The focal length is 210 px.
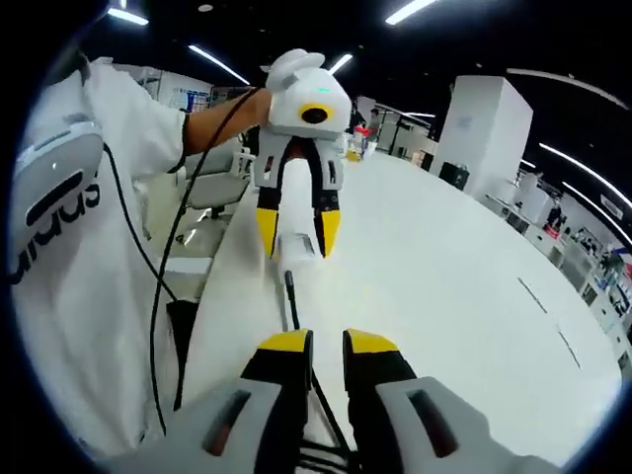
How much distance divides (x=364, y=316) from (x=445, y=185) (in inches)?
51.94

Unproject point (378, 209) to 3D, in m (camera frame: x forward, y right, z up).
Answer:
(0.453, 0.114, 0.069)

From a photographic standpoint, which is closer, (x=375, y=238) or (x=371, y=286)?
(x=371, y=286)

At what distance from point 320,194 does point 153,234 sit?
5.441 ft

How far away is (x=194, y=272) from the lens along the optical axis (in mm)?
381

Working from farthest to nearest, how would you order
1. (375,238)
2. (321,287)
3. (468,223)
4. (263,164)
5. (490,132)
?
(490,132) → (468,223) → (375,238) → (321,287) → (263,164)

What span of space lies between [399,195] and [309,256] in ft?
1.666

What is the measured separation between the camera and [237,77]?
443.0cm

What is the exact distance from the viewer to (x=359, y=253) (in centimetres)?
28.7

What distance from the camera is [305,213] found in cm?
35.8

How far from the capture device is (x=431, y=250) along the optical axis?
1.129 ft

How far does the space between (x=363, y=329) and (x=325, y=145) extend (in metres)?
0.189

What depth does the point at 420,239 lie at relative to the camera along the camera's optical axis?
1.217 feet

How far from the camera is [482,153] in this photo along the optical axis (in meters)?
2.088

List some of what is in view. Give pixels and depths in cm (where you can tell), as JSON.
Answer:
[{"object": "adapter", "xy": [297, 247], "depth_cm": 20.2}, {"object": "white shirt", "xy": [69, 267]}]

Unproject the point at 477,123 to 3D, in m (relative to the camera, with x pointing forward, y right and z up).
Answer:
(2.074, 2.163, 1.688)

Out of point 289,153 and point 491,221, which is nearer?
point 289,153

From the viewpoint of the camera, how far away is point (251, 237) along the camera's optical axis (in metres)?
0.264
